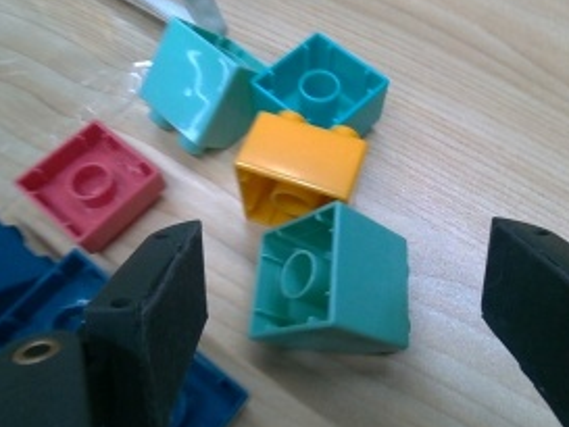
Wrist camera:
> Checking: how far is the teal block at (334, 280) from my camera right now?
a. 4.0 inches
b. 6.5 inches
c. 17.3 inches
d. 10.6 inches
a.
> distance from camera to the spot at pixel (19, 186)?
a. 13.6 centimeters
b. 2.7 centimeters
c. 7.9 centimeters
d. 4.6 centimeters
a.
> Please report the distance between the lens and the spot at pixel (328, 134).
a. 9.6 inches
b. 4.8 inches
b.
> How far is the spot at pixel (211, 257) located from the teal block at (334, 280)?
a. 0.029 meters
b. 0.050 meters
b.
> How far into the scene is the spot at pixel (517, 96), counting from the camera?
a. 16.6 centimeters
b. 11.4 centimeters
a.
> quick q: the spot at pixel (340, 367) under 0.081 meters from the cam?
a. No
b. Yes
a.
